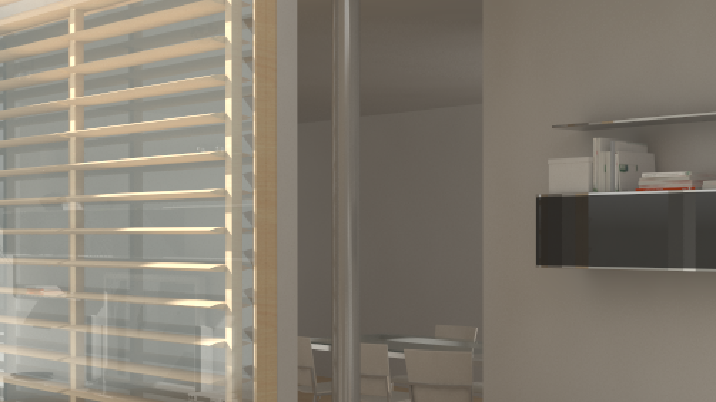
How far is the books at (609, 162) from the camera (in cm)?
528.3
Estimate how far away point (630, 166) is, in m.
5.212
